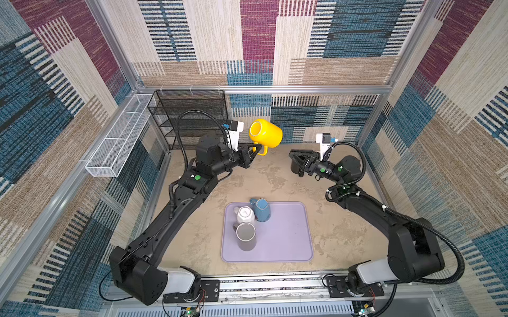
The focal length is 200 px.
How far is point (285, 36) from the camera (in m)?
0.801
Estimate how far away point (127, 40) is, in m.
0.802
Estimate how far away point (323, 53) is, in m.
0.858
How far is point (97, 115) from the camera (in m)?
0.730
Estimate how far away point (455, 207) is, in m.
0.672
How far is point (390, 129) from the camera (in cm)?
98.7
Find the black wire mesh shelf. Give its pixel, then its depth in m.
(180, 116), 0.539 m
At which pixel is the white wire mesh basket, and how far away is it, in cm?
(108, 159), 71.6 cm
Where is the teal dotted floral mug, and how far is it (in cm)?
(261, 207), 85.3 cm
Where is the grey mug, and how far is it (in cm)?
(245, 232), 78.0 cm
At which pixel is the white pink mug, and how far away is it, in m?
(245, 213), 0.832 m
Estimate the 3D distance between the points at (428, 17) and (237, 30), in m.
0.709
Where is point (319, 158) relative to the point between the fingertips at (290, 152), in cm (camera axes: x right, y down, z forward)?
8.9, 2.4, -4.9
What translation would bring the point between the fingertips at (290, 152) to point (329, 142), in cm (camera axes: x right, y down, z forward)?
11.8, -2.9, -5.9
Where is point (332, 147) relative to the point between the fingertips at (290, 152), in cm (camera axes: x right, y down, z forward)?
13.1, -1.2, -5.5
